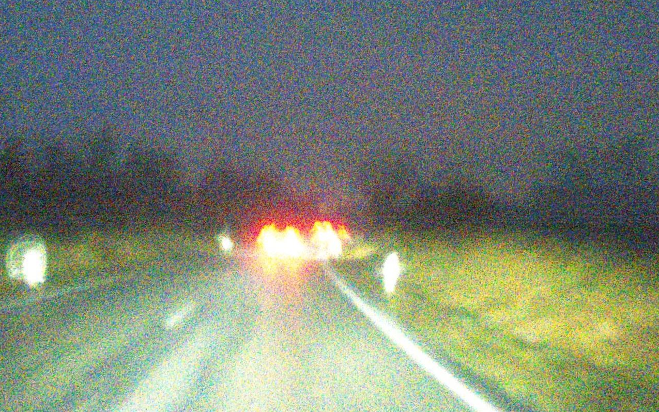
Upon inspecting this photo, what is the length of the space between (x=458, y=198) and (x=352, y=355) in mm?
22188

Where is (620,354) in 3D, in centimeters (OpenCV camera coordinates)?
(390, 190, 1140)

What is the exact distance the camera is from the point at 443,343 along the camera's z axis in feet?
39.7

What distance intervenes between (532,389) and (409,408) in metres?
1.81

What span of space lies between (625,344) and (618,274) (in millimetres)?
5873

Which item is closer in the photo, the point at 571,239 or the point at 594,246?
the point at 594,246

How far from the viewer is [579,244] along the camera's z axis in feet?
72.8

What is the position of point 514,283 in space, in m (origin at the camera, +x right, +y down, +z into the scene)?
(4.70, 1.87, 21.55)

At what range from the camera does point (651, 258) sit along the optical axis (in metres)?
17.5

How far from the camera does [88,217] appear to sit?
46074 mm

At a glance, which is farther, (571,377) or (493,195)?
(493,195)

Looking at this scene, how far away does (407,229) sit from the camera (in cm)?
4183

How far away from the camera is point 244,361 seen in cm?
1003

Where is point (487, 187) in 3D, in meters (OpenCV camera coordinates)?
(5.92, -0.66, 31.70)

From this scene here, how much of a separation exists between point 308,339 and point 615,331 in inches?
188

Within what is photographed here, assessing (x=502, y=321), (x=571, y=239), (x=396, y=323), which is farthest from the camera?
(x=571, y=239)

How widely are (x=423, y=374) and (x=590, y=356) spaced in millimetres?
3610

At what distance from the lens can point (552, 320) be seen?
48.9 ft

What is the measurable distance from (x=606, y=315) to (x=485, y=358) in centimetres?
481

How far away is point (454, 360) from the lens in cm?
1036

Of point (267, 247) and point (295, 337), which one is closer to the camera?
point (295, 337)

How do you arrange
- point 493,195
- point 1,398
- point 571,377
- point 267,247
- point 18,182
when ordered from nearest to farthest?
point 1,398 < point 571,377 < point 493,195 < point 18,182 < point 267,247

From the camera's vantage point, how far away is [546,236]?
25.6 m
